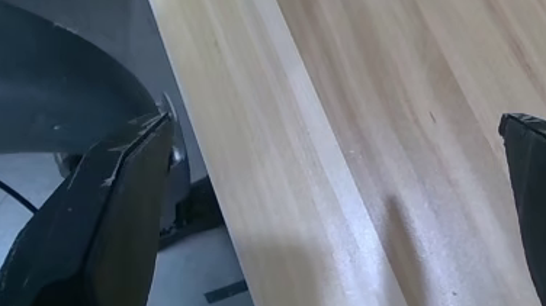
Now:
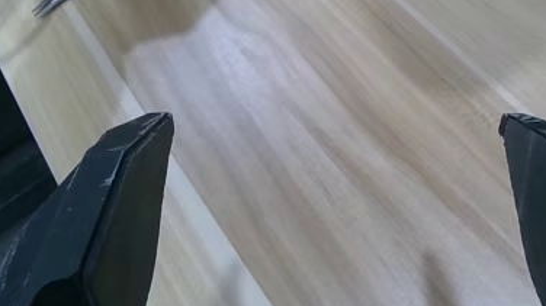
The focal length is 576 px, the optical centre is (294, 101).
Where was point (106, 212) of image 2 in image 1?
on the gripper
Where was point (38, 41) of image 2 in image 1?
out of view
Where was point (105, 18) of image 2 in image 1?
out of view
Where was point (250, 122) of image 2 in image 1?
out of view
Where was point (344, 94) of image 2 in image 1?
out of view
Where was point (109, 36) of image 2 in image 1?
out of view
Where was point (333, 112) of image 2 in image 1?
out of view
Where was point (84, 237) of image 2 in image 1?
on the gripper
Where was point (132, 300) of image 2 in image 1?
on the gripper
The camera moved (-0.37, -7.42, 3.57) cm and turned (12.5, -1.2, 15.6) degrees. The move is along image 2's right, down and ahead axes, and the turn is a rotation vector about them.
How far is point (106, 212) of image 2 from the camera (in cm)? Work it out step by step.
In image 1: it moves with the camera, so can't triangulate
Depth ~ 8.8 cm
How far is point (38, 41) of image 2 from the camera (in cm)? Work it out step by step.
In image 1: out of view, so can't triangulate
Depth ~ 32.0 cm
